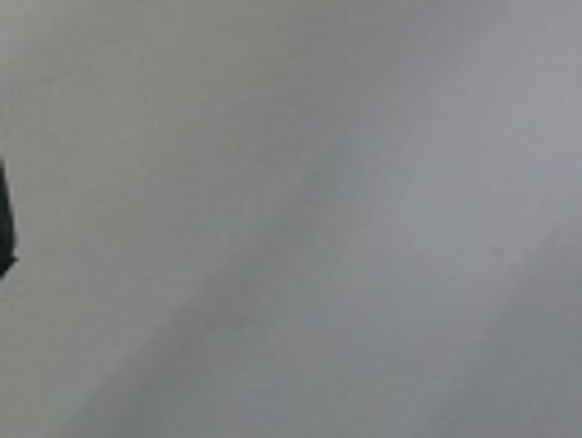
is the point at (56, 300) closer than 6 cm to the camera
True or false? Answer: False.
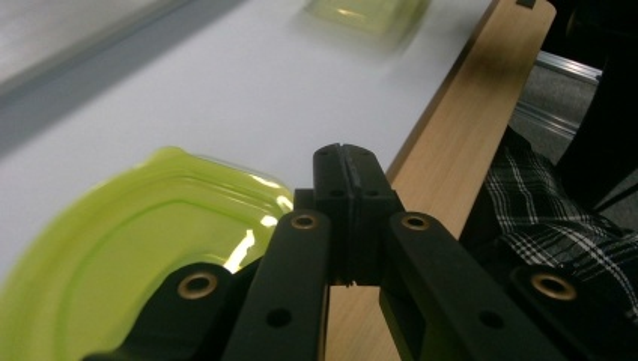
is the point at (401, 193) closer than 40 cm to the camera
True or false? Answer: True.
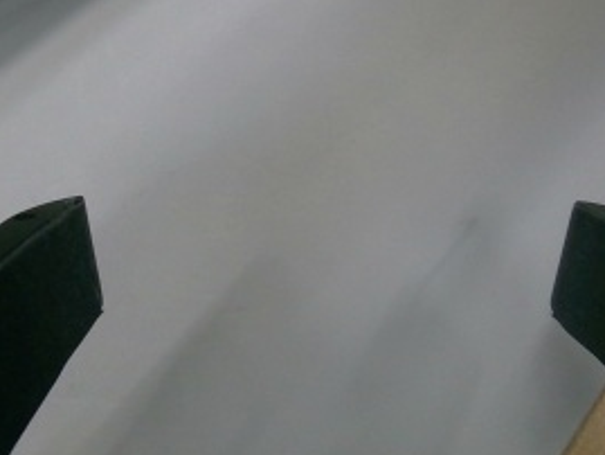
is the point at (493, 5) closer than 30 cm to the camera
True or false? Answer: True.
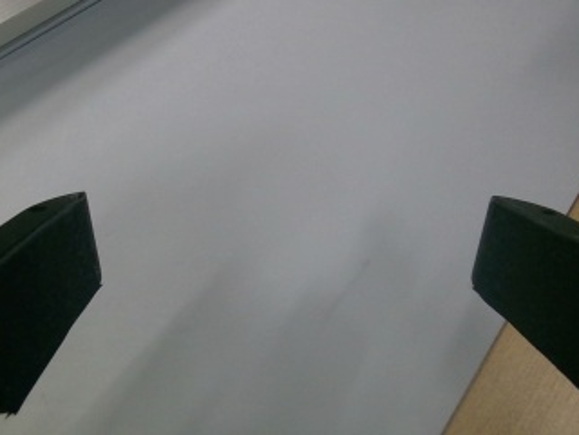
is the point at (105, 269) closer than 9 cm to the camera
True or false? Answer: False.
